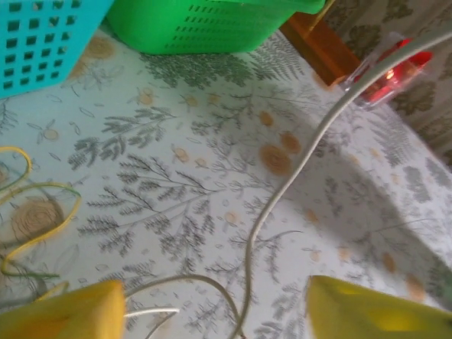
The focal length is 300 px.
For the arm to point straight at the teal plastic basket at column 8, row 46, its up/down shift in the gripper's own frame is 7 centimetres up.
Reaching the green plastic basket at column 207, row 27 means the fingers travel 0 centimetres to the left, 8 centimetres up and 25 centimetres forward.
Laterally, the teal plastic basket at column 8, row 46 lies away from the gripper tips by 11 centimetres to the left.
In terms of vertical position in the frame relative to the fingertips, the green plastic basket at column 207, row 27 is further up.
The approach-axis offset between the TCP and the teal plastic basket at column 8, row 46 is 11 centimetres.
